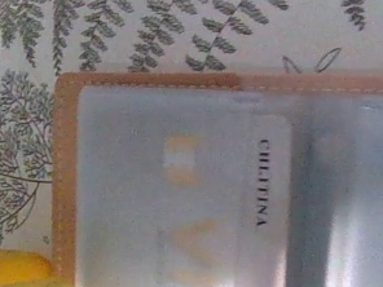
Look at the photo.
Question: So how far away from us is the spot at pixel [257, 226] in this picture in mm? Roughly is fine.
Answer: The camera depth at the spot at pixel [257, 226] is 105 mm.

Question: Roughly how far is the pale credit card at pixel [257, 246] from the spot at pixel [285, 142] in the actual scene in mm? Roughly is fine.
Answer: The estimated distance from the spot at pixel [285, 142] to the pale credit card at pixel [257, 246] is 23 mm.

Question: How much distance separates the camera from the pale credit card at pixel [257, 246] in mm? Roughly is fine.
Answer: The estimated depth of the pale credit card at pixel [257, 246] from the camera is 105 mm.

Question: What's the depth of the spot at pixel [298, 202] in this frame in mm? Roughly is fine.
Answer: Along the camera's viewing axis, the spot at pixel [298, 202] is 105 mm out.

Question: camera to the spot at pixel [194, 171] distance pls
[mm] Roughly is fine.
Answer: The camera's distance to the spot at pixel [194, 171] comes out to 114 mm.

